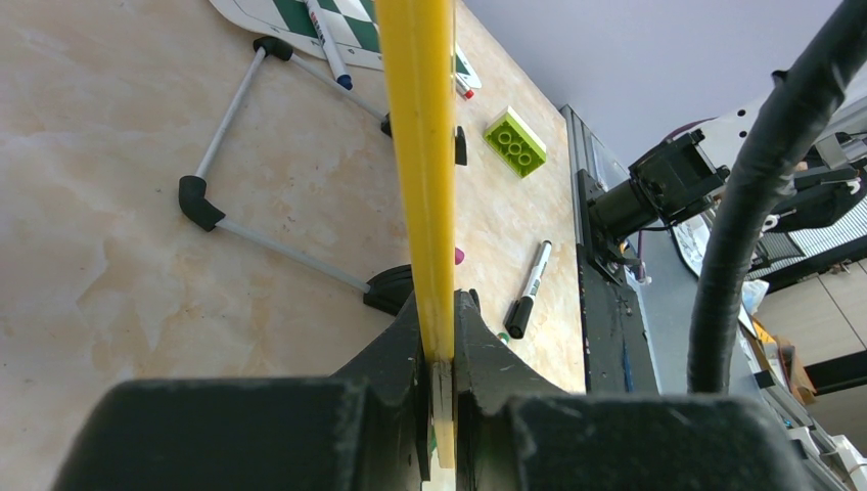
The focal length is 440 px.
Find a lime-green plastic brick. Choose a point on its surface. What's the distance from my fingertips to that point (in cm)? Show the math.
Where the fingertips would meet: at (440, 303), depth ≈ 14.9 cm
Lime-green plastic brick: at (513, 140), depth ≈ 46.6 cm
Forward = object depth - fingertip depth = 46.6 - 14.9 = 31.7 cm
Right of the fingertips ≈ 7.7 cm
Down from the fingertips ≈ -13.0 cm
Total distance = √(forward² + right² + down²) = √(31.7² + 7.7² + (-13.0)²) = 35.1 cm
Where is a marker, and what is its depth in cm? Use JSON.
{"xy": [320, 23], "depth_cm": 33.1}
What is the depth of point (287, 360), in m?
0.19
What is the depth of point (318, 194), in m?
0.26
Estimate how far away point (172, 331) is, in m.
0.17
